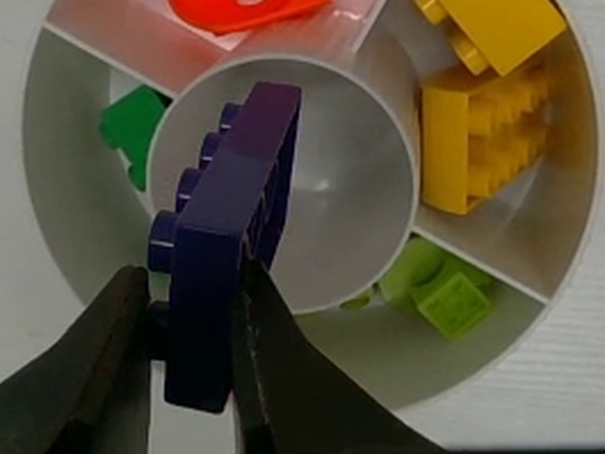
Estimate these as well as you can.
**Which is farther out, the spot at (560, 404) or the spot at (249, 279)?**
spot at (560, 404)

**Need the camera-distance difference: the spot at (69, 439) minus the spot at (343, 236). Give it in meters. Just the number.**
-0.159

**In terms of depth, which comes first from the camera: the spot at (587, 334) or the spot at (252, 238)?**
spot at (252, 238)

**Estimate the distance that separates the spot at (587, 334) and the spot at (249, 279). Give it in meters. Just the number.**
0.231

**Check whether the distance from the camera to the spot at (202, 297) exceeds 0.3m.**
no

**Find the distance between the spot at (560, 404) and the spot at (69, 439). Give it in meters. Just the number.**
0.294

